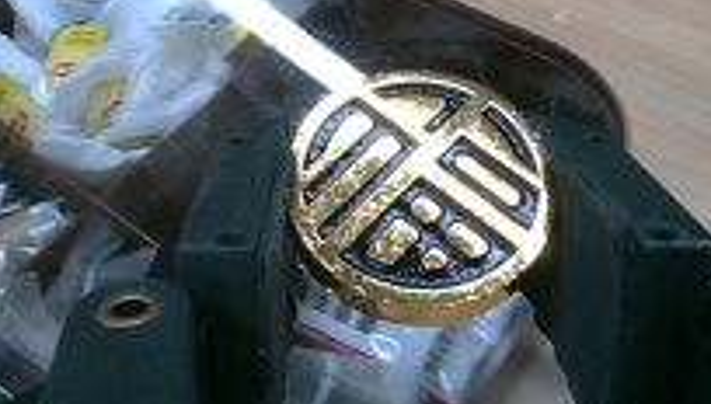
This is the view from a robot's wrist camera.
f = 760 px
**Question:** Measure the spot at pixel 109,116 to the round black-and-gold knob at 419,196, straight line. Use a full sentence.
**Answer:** The distance separating the spot at pixel 109,116 and the round black-and-gold knob at 419,196 is roughly 19.6 centimeters.

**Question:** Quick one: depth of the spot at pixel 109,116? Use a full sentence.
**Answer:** The camera is separated from the spot at pixel 109,116 by 26.0 centimeters.

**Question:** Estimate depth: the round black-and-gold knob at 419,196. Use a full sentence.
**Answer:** The round black-and-gold knob at 419,196 lies at roughly 9.0 centimeters from the camera.

